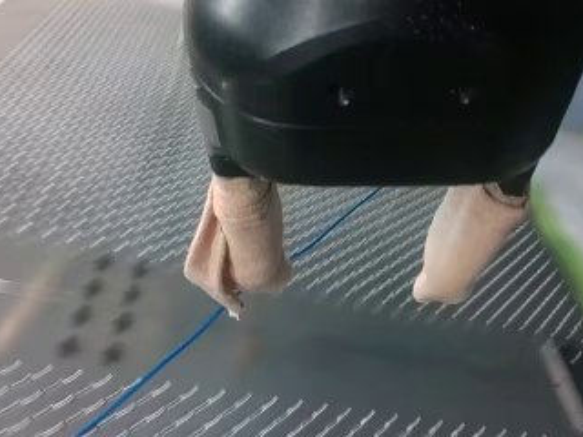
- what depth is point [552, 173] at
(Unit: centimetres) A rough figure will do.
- ~95 cm.
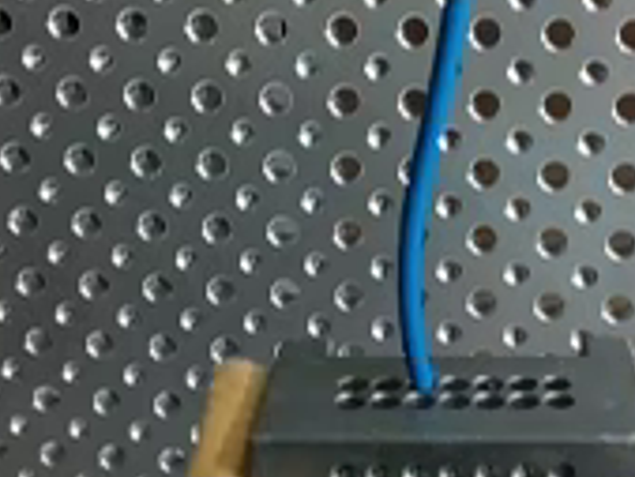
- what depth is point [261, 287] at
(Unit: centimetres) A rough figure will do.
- ~35 cm.
